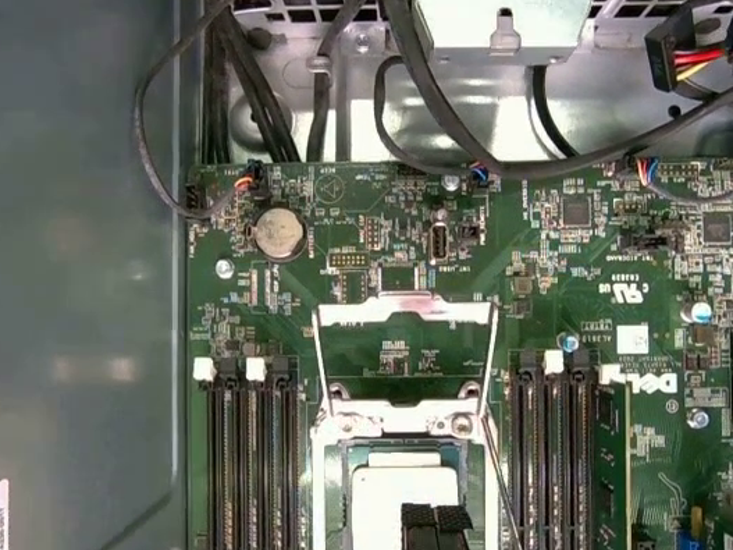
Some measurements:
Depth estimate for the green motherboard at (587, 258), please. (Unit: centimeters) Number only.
22.3
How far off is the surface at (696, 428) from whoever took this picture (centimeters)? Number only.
21.6
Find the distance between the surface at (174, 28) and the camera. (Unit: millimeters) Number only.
229
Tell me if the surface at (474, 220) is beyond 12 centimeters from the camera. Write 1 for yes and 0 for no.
1
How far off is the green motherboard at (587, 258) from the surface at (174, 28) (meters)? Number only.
0.193
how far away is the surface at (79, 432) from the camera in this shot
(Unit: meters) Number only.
0.160
